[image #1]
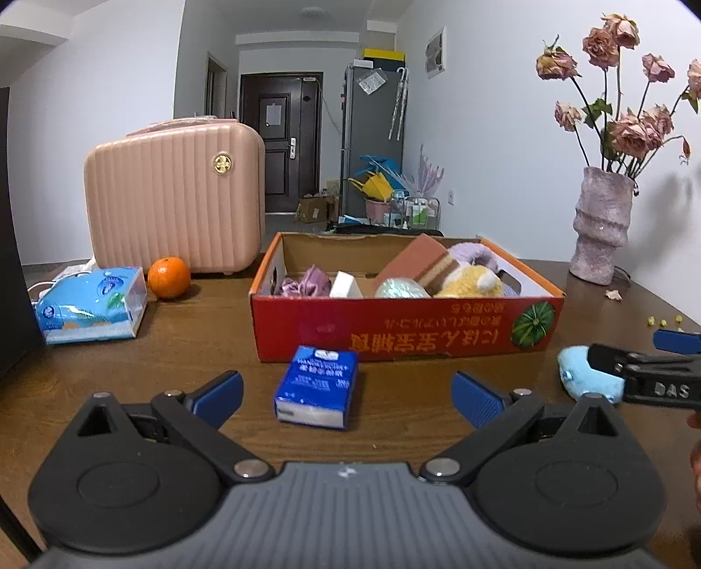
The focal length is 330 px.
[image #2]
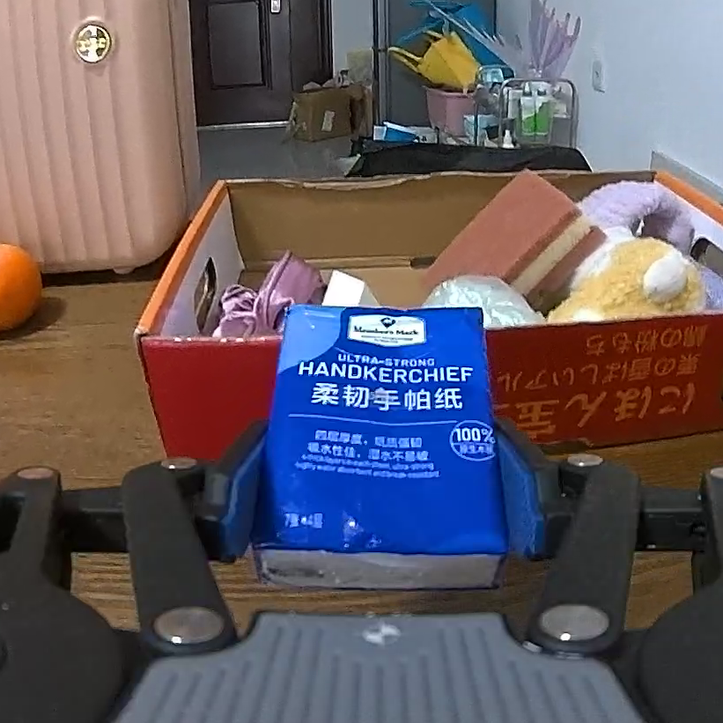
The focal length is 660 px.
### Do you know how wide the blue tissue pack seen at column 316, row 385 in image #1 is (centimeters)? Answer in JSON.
{"answer_cm": 5.6}

